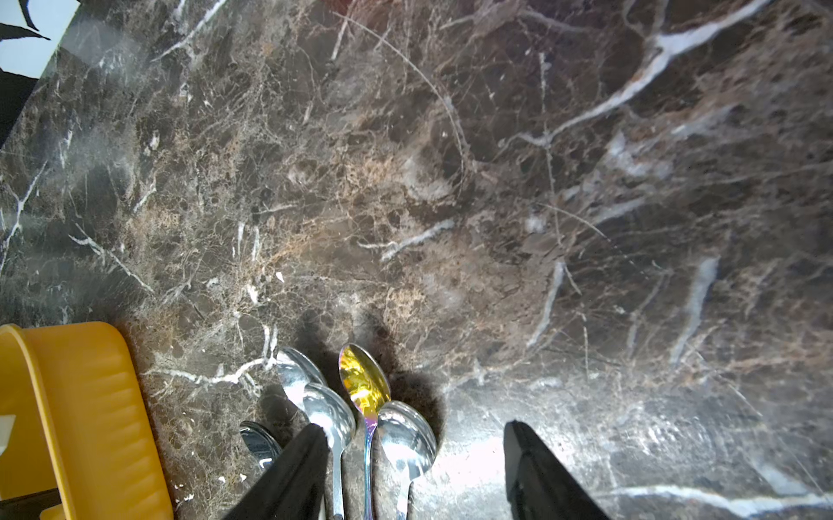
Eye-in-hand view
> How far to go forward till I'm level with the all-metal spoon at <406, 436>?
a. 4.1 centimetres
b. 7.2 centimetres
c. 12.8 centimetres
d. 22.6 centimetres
a.
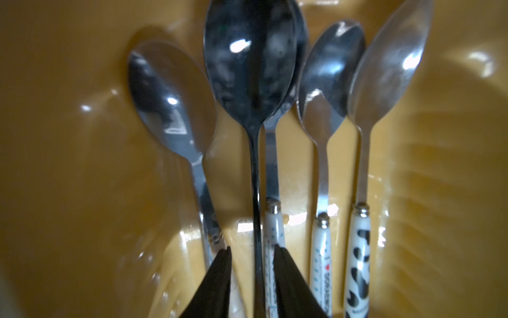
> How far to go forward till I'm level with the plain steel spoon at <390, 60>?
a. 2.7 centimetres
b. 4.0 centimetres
a.
